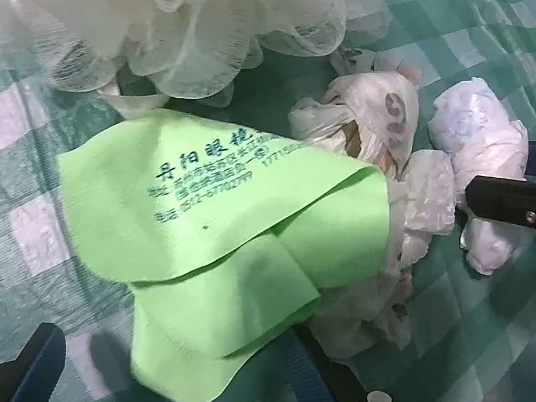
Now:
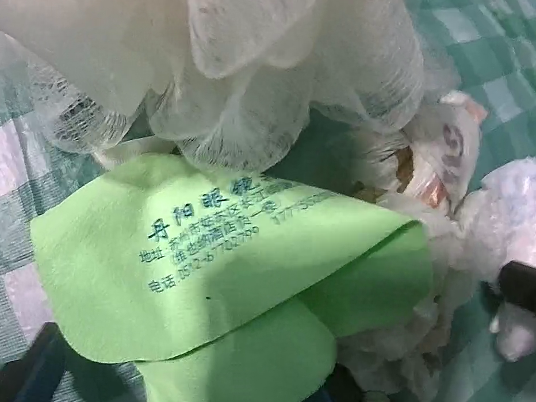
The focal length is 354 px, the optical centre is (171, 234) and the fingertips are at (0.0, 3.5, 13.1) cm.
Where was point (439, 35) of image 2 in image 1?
out of view
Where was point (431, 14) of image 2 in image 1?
out of view
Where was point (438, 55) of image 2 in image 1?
[395, 12]
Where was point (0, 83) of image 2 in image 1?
[3, 55]
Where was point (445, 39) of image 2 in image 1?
out of view
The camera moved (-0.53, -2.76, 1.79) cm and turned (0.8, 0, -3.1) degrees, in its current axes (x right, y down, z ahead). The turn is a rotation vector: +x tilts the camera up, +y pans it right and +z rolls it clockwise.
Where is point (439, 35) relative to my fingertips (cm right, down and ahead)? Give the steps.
In image 1: out of view, so can't triangulate
Depth ≈ 14.5 cm
Right of the camera ≈ 16.6 cm
Down from the camera ≈ -12.3 cm
From the fingertips = (right, down, depth) - fingertips = (16.6, -12.3, 14.5) - (0.0, 3.5, 13.1) = (16.6, -15.8, 1.4) cm
Between the fingers? no
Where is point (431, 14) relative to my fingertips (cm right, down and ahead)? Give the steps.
In image 1: out of view, so can't triangulate
Depth ≈ 14.7 cm
Right of the camera ≈ 16.7 cm
Down from the camera ≈ -14.2 cm
From the fingertips = (right, down, depth) - fingertips = (16.7, -14.2, 14.7) - (0.0, 3.5, 13.1) = (16.7, -17.7, 1.6) cm
Between the fingers? no
